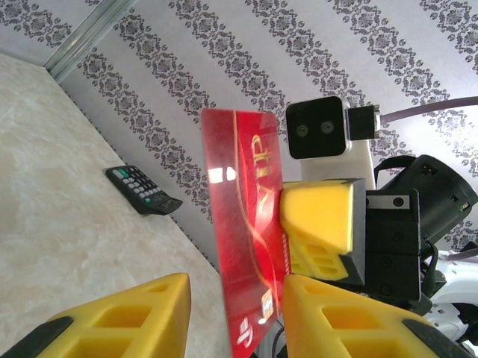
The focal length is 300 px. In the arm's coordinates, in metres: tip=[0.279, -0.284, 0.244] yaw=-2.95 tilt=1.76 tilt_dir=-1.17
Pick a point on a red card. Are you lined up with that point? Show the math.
Red card: pixel (243, 216)
Going straight down, the gripper lands at: (236, 288)
Error right in the picture ≈ -0.014 m (measured in the arm's xy plane; from this camera angle, the point appears right of the landing spot)
Error up in the picture ≈ 0.012 m
Picture right, in the arm's axes = (cos(yaw), sin(yaw)) = (cos(-2.95), sin(-2.95)) = (-0.982, -0.190)
Picture up, in the arm's axes = (-sin(yaw), cos(yaw)) = (0.190, -0.982)
Move = error right × picture right + error up × picture up = -0.014 × (-0.982, -0.190) + 0.012 × (0.190, -0.982) = (0.016, -0.009) m
Goal = tip + move = (0.279, -0.284) + (0.016, -0.009) = (0.295, -0.293) m
Distance to move = √(0.016² + (-0.009)²) = 0.018 m
Lined up (within 0.02 m)? 0.018 < 0.02, so yes
